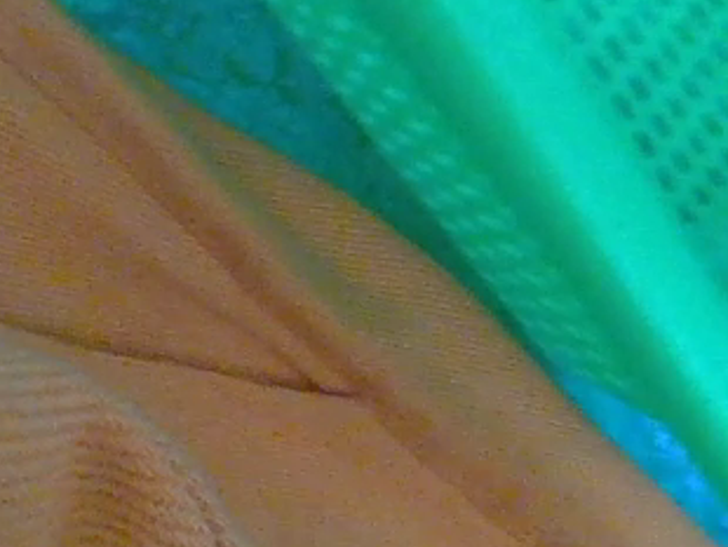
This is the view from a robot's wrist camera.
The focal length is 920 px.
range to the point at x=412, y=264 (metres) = 0.205
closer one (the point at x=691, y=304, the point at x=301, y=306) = point at x=691, y=304
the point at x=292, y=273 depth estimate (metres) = 0.185
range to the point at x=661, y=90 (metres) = 0.239
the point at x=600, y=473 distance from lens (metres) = 0.221
